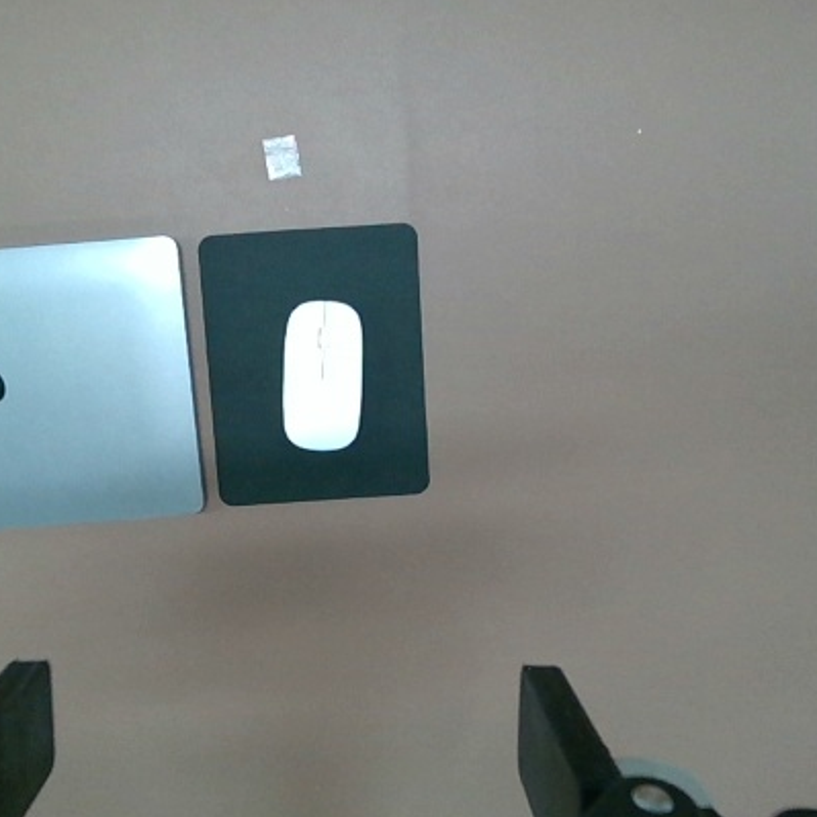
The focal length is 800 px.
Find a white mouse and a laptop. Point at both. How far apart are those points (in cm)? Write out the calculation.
White mouse: at (324, 332), depth ~ 59.5 cm
Laptop: at (1, 385), depth ~ 59.3 cm
Difference in the image plane ~ 24.6 cm
Depth difference = 59.5 - 59.3 = 0.2 cm
Straight-line distance = sqrt(difference in the image plane**2 + depth difference**2) = sqrt(24.6**2 + 0.2**2) = 24.6 cm
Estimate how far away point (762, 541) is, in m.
0.627
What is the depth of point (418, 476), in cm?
61.4
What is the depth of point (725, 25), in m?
0.571
